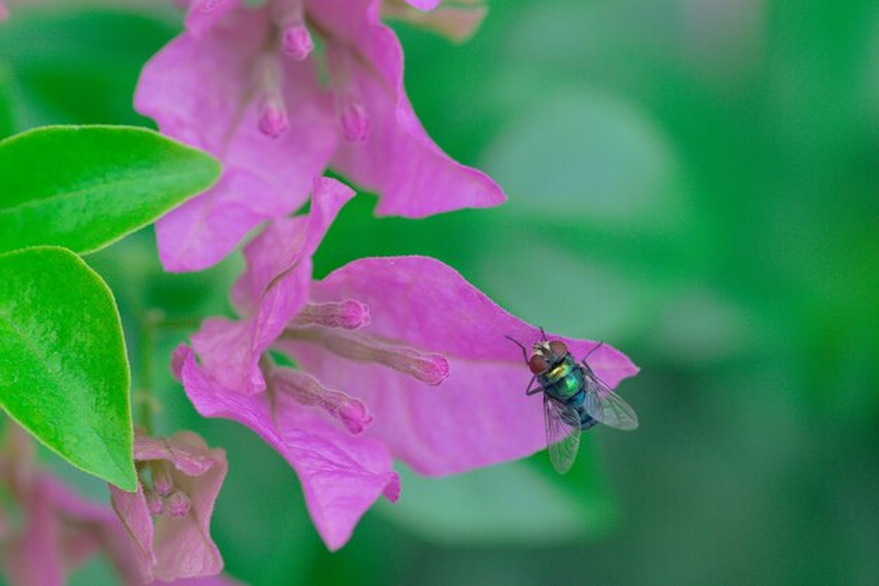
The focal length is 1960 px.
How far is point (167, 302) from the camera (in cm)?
20.1
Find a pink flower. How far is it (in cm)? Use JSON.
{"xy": [368, 370], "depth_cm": 15.5}
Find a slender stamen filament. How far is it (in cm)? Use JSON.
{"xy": [377, 353], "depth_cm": 15.4}
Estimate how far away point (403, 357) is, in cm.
15.1
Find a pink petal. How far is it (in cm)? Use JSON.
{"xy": [471, 353], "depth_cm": 14.9}
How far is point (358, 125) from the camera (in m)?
0.16
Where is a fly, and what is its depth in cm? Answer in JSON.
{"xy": [570, 398], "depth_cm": 15.7}
